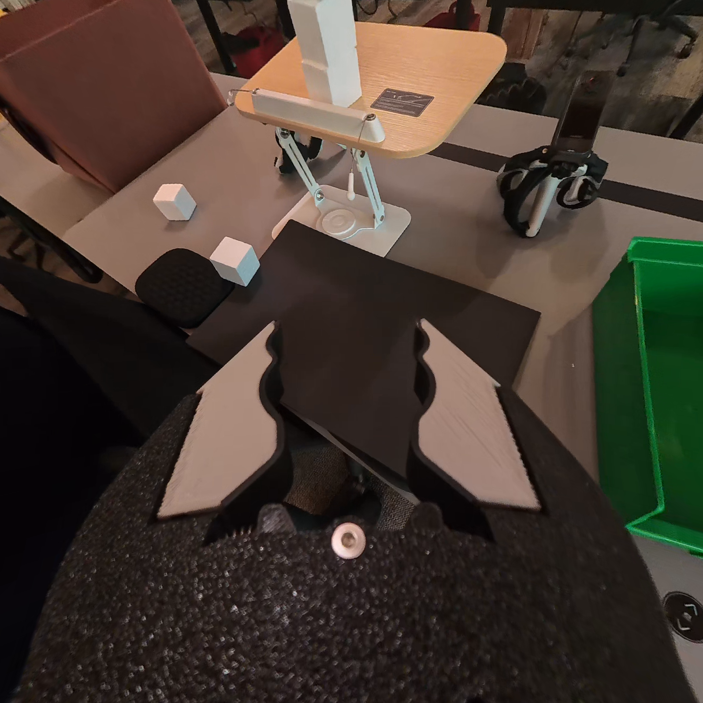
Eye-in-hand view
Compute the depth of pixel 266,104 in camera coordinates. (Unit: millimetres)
Relative to the camera, pixel 266,104 sits at a depth of 400 millimeters.

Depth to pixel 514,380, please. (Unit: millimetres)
From the viewpoint of this photo, pixel 514,380 is 374 millimeters away.

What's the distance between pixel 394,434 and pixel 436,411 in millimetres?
The Euclidean distance from pixel 394,434 to pixel 436,411 measures 274 millimeters.

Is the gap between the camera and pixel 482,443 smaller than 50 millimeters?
No.

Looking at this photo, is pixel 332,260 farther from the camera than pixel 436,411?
Yes.

